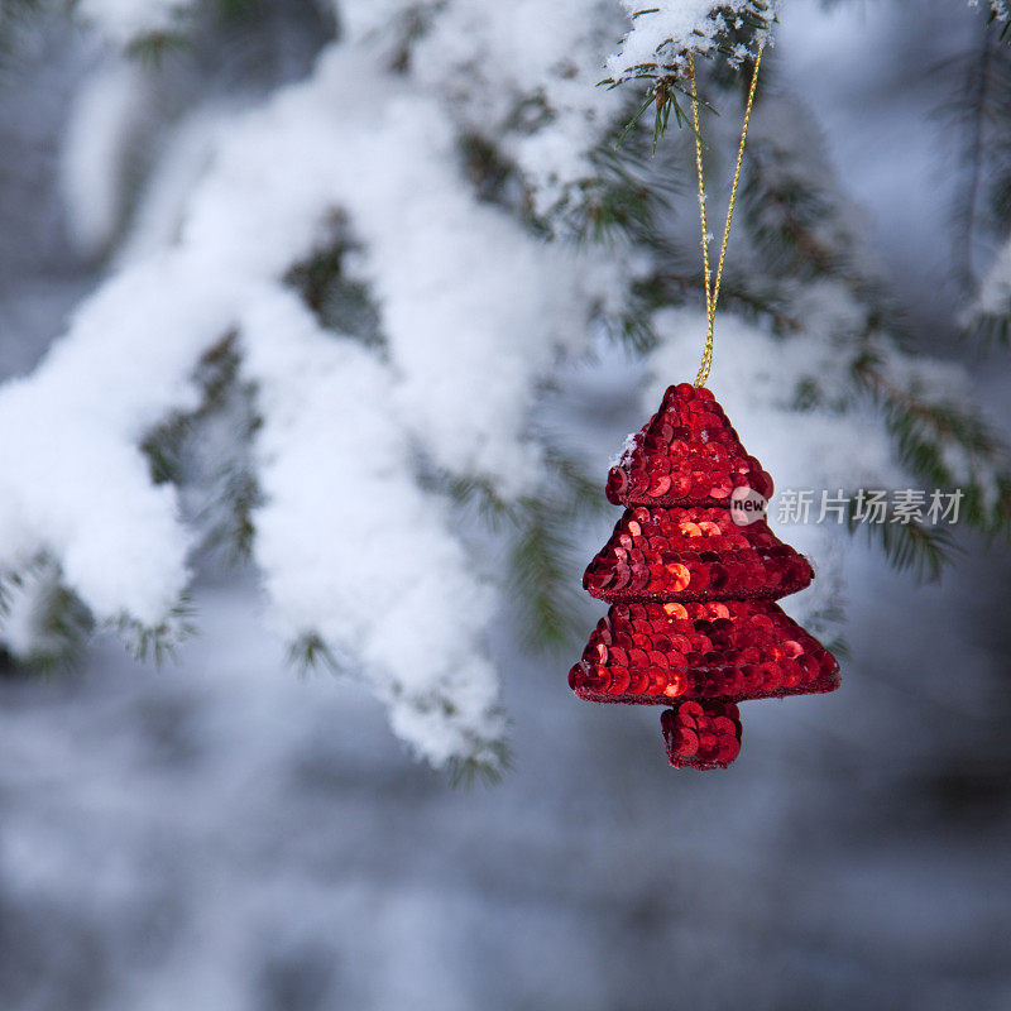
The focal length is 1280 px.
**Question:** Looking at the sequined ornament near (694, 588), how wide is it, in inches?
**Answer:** 1.8

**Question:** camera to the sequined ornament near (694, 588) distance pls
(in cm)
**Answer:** 26.2

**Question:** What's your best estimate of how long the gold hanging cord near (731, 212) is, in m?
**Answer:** 0.074

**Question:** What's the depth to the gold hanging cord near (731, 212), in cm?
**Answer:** 26.3

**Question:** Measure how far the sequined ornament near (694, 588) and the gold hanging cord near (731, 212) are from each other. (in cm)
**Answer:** 7.7

